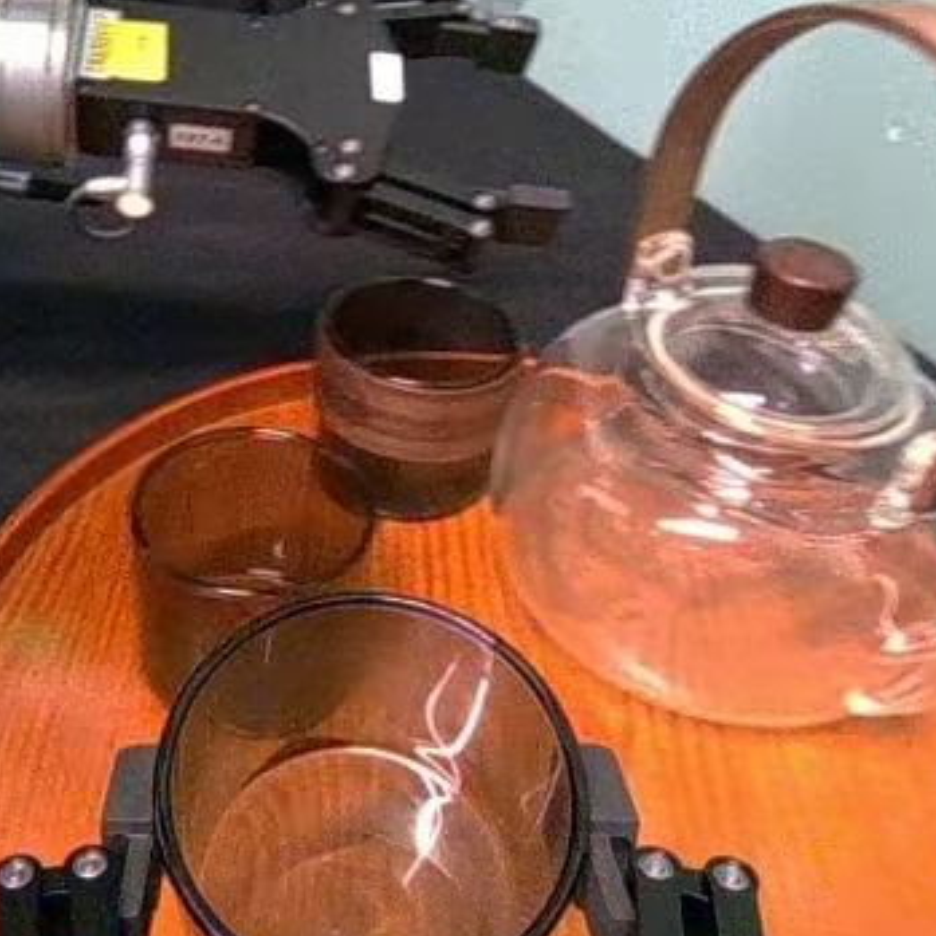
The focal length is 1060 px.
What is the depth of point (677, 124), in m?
0.304
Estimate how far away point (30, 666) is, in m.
0.310
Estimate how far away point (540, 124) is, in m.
0.670
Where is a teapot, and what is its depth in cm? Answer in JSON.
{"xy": [746, 508], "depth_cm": 27.4}
